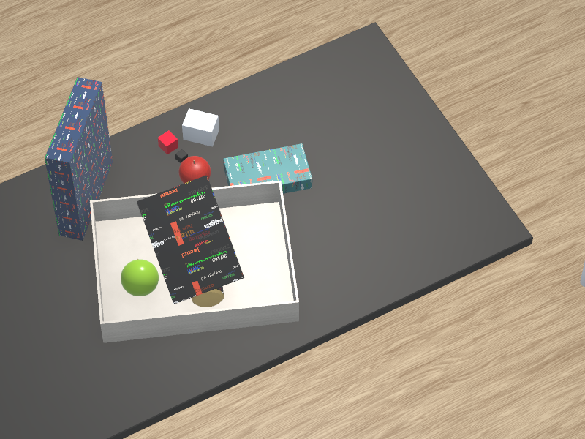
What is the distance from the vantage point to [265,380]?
488.0 cm

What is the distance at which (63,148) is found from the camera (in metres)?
3.890

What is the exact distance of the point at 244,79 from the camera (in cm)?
434.1

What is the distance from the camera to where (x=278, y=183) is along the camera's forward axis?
4.097 meters

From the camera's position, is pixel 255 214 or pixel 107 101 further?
pixel 107 101

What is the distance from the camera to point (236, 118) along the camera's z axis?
428.2 cm

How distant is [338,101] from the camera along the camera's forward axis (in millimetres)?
4307

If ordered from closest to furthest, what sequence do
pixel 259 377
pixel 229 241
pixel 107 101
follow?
pixel 229 241 → pixel 259 377 → pixel 107 101

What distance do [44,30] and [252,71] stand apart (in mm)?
605

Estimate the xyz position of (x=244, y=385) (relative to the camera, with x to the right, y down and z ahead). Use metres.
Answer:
(-0.119, 0.414, 4.871)

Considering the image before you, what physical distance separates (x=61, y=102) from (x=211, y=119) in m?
1.240

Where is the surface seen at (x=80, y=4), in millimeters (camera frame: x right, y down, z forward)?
(-600, -611, 5554)

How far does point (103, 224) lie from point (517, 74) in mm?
1693

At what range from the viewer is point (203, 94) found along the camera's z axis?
5374 mm

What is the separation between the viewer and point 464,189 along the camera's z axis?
13.698ft

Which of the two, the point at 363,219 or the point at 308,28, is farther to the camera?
the point at 308,28

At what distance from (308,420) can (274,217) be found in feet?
2.789
